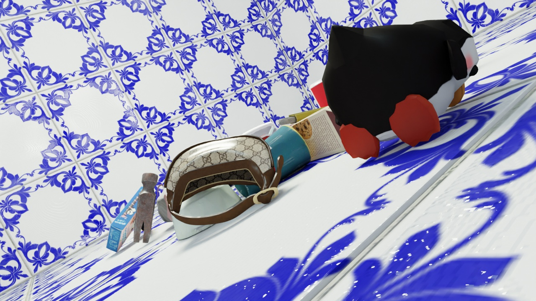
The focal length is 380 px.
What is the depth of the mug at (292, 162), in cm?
62.7
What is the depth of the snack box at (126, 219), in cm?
95.8
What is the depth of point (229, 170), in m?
0.499
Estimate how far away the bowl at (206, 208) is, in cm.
60.7
